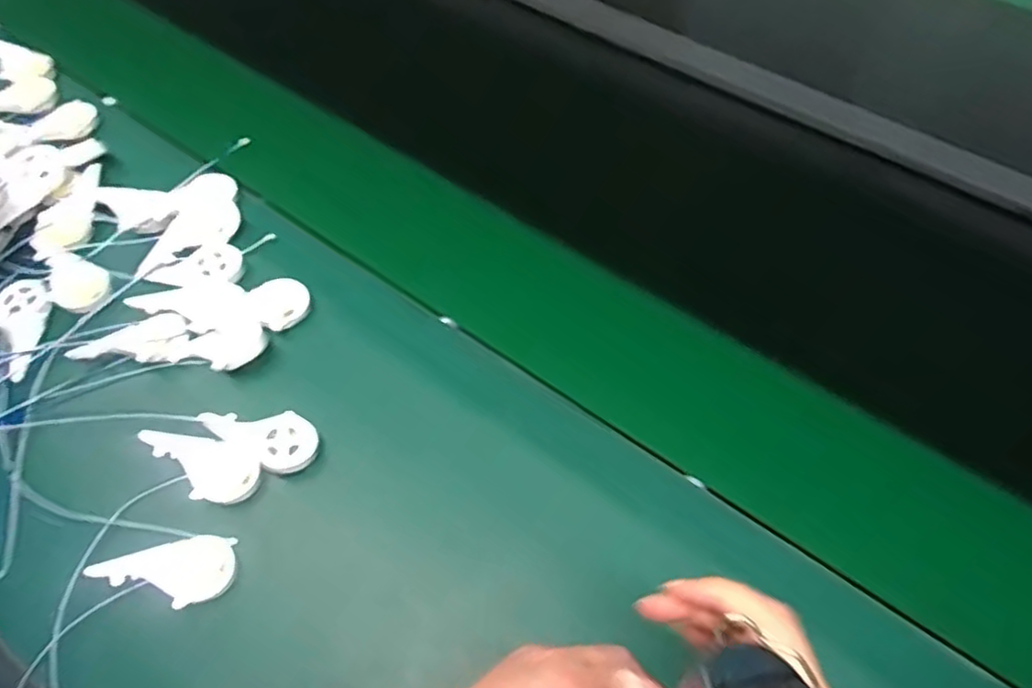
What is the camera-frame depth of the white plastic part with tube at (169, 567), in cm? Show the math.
Edges: (96, 578), (235, 538)
True size across the line of sight ≈ 10.2 cm
Size in the image = sqrt((235 - 96)^2 + (578 - 538)^2) = 145 px
Focal length ≈ 650 px
Distance from the camera = focal length * true size / size in the image = 650 * 10.2 / 145 = 45.7 cm
